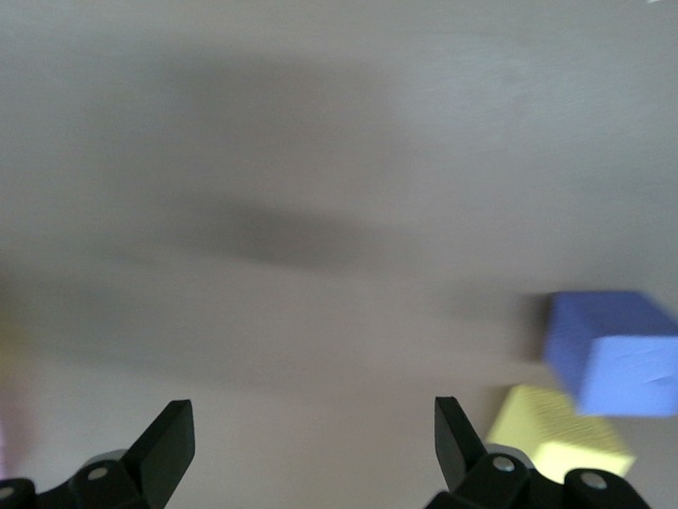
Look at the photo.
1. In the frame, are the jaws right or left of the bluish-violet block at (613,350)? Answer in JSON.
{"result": "left"}
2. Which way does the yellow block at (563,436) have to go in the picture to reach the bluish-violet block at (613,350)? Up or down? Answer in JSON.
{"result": "up"}
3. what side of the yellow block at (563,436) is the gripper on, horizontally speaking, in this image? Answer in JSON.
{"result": "left"}
